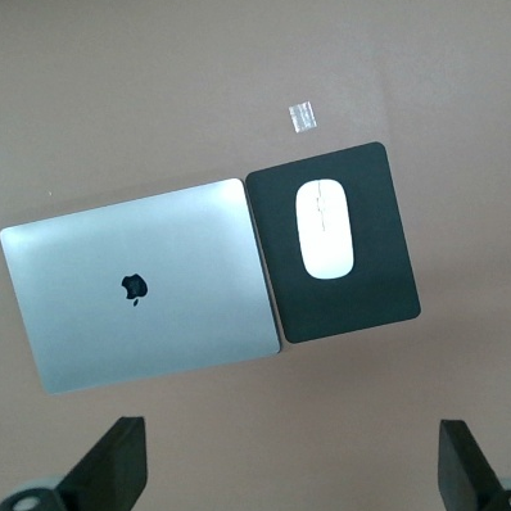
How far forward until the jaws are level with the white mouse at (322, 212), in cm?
Something like 41.0 cm.

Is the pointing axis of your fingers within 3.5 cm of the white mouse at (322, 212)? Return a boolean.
false

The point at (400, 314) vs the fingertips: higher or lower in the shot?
In the shot, the point at (400, 314) appears higher than the fingertips.

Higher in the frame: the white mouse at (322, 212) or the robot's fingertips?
In the frame, the white mouse at (322, 212) appears higher than the robot's fingertips.

